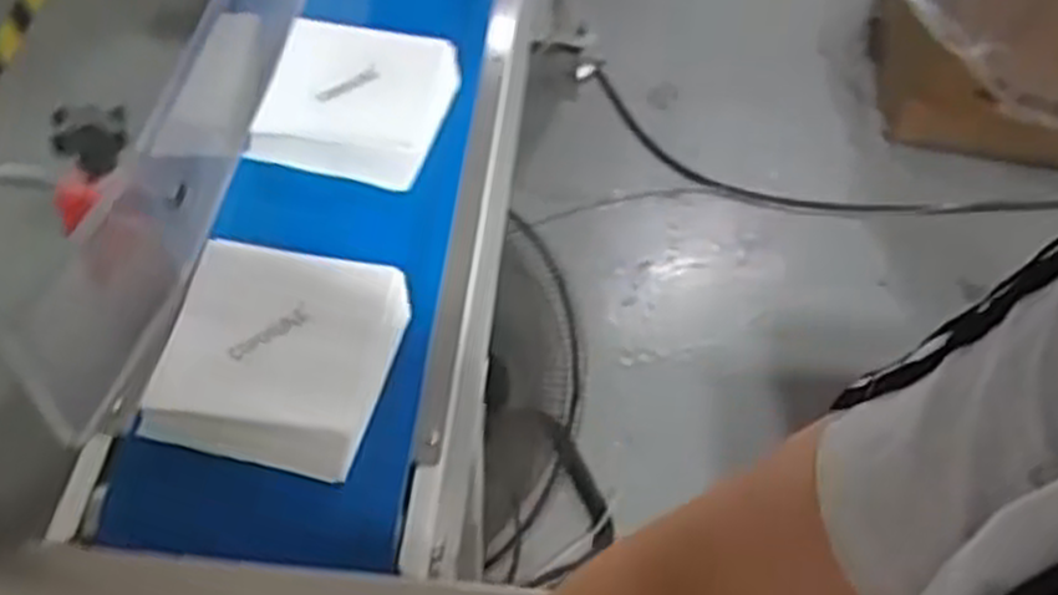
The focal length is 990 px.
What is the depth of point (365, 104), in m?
0.68
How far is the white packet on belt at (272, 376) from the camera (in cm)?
55.6
